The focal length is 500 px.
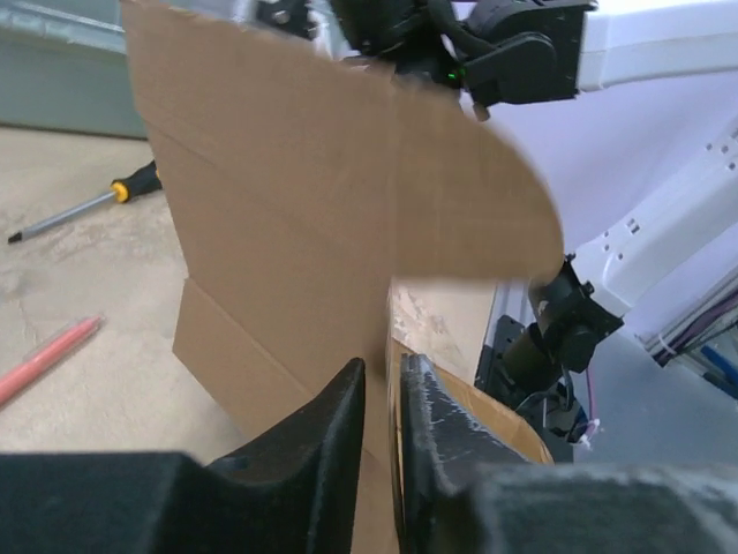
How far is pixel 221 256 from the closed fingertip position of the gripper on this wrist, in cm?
10.2

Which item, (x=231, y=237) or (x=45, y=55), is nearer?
(x=231, y=237)

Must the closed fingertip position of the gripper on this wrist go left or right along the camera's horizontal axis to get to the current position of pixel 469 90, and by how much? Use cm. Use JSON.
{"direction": "right", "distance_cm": 6.0}

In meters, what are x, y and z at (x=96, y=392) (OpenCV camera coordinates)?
(-0.177, 0.076, 0.339)

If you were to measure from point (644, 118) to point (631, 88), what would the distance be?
1.75 inches

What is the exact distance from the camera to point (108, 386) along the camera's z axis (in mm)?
346

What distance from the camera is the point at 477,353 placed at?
22.07 inches

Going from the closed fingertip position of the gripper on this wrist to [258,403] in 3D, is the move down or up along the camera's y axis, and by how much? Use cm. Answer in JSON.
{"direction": "down", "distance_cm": 3.6}

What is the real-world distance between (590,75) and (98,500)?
1.151 feet

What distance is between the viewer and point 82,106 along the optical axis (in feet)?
1.59

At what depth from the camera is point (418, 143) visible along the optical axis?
11.5 cm

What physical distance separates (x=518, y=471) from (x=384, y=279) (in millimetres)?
105

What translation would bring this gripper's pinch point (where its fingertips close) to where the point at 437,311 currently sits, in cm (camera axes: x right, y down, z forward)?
(7.6, 1.5, 43.7)

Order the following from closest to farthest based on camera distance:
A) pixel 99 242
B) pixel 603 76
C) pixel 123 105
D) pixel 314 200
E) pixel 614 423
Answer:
pixel 314 200 < pixel 603 76 < pixel 99 242 < pixel 123 105 < pixel 614 423

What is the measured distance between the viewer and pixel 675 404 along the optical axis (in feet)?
2.21

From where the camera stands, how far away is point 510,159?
0.366ft

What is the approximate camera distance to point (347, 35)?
12.27 inches

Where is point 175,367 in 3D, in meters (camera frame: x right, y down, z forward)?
(-0.141, 0.067, 0.378)

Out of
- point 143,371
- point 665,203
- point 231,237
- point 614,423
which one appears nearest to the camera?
point 231,237

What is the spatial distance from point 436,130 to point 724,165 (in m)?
0.37

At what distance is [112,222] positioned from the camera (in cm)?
45.3

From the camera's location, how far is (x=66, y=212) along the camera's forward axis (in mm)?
426

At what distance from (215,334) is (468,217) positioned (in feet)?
0.59

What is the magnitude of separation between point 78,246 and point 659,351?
78.2cm

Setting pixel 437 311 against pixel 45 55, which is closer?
pixel 45 55

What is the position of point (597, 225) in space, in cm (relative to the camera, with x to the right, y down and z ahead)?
(35.0, -7.9, 72.7)

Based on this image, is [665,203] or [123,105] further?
[123,105]
